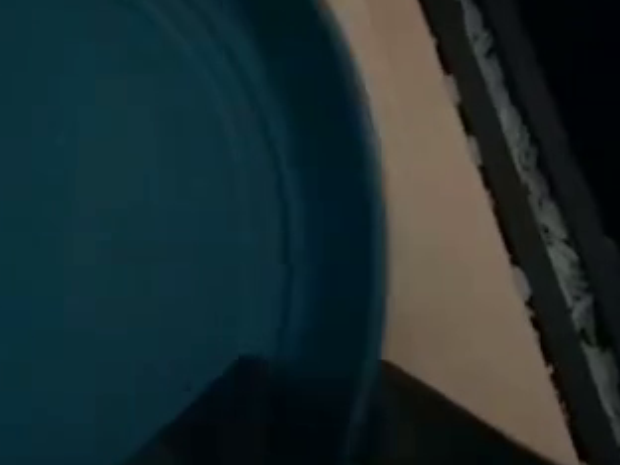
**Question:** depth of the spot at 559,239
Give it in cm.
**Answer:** about 14.1cm

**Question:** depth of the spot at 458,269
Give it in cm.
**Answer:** about 13.7cm

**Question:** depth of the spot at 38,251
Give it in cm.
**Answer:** about 12.5cm

